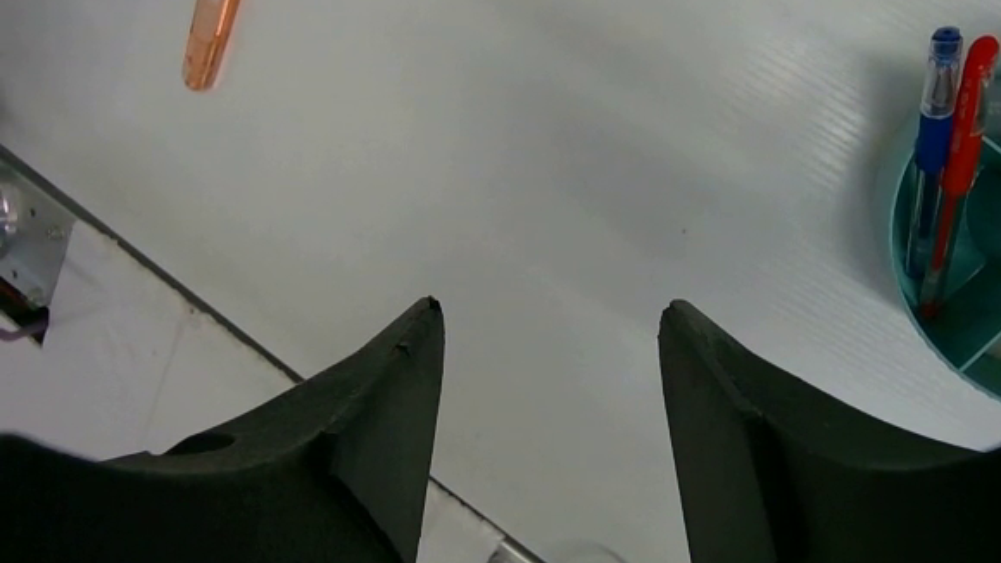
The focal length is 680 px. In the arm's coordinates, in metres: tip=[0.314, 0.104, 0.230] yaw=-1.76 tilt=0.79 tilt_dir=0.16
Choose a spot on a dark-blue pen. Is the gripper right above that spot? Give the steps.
Dark-blue pen: pixel (944, 50)
Spot straight below the gripper: (700, 200)
Error right in the picture ≈ 0.095 m
Error up in the picture ≈ 0.064 m
Picture right, in the arm's axes = (cos(yaw), sin(yaw)) = (cos(-1.76), sin(-1.76)) = (-0.188, -0.982)
Picture up, in the arm's axes = (-sin(yaw), cos(yaw)) = (0.982, -0.188)
Move = error right × picture right + error up × picture up = 0.095 × (-0.188, -0.982) + 0.064 × (0.982, -0.188) = (0.045, -0.105) m
Goal = tip + move = (0.314, 0.104) + (0.045, -0.105) = (0.359, -0.001) m
Distance to move = √(0.045² + (-0.105)²) = 0.114 m
Lined up (within 0.02 m)? 0.114 ≥ 0.02, so no
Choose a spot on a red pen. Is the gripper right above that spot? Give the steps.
Red pen: pixel (969, 120)
Spot straight below the gripper: (700, 200)
Error right in the picture ≈ 0.108 m
Error up in the picture ≈ 0.043 m
Picture right, in the arm's axes = (cos(yaw), sin(yaw)) = (cos(-1.76), sin(-1.76)) = (-0.188, -0.982)
Picture up, in the arm's axes = (-sin(yaw), cos(yaw)) = (0.982, -0.188)
Move = error right × picture right + error up × picture up = 0.108 × (-0.188, -0.982) + 0.043 × (0.982, -0.188) = (0.022, -0.114) m
Goal = tip + move = (0.314, 0.104) + (0.022, -0.114) = (0.336, -0.010) m
Distance to move = √(0.022² + (-0.114)²) = 0.116 m
Lined up (within 0.02 m)? 0.116 ≥ 0.02, so no
